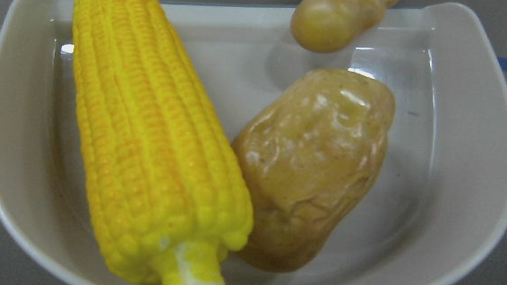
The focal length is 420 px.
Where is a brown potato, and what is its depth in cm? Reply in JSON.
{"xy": [312, 152], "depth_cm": 16.1}
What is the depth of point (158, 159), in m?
0.14
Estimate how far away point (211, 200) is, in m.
0.13
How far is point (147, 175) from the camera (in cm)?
13.4
